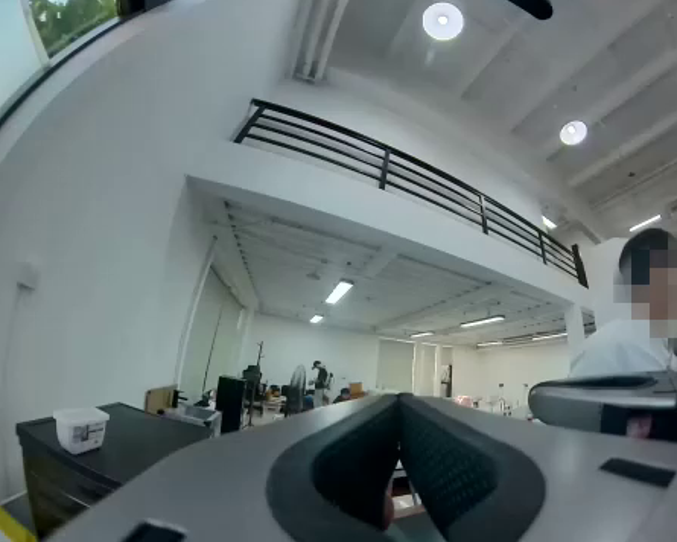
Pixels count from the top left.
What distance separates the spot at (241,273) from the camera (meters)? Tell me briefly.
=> Approximately 4.13 metres.
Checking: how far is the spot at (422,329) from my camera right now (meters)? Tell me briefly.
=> 5.62 metres or so.
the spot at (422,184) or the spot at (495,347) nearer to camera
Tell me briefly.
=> I'd say the spot at (422,184).
